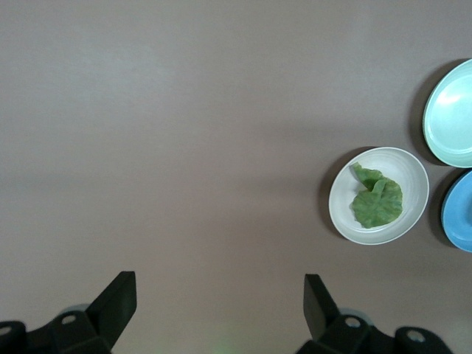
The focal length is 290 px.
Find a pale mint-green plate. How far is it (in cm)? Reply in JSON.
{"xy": [448, 112], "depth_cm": 53.3}
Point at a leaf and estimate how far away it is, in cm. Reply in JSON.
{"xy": [376, 206], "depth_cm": 56.0}
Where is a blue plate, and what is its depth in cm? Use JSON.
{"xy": [458, 202], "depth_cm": 57.8}
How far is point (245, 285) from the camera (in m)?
0.610
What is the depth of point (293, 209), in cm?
57.1
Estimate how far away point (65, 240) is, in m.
0.556
